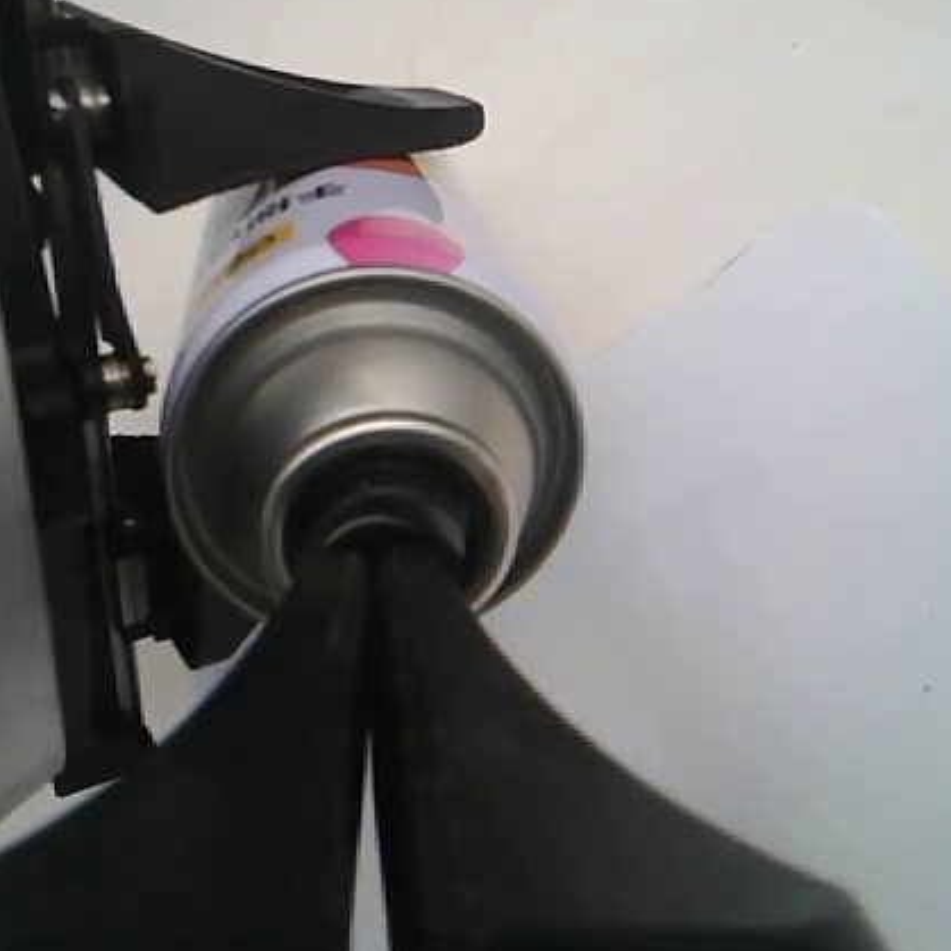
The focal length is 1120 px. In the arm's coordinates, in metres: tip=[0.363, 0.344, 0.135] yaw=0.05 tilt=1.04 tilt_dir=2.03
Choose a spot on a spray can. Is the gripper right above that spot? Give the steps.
Spray can: pixel (380, 386)
Spot straight below the gripper: (757, 866)
Offset right in the picture ≈ 0.005 m (measured in the arm's xy plane; from this camera angle, the point appears left of the landing spot)
Offset up in the picture ≈ 0.034 m
Picture right, in the arm's axes = (cos(yaw), sin(yaw)) = (cos(0.05), sin(0.05)) = (0.999, 0.050)
Picture up, in the arm's axes = (-sin(yaw), cos(yaw)) = (-0.050, 0.999)
Move = offset right * picture right + offset up * picture up = 0.005 * (0.999, 0.050) + 0.034 * (-0.050, 0.999) = (0.003, 0.034) m
Target = tip + move = (0.363, 0.344) + (0.003, 0.034) = (0.366, 0.378) m
Distance to move = sqrt(0.003^2 + 0.034^2) = 0.034 m
Lined up (within 0.02 m)? 0.034 >= 0.02, so no
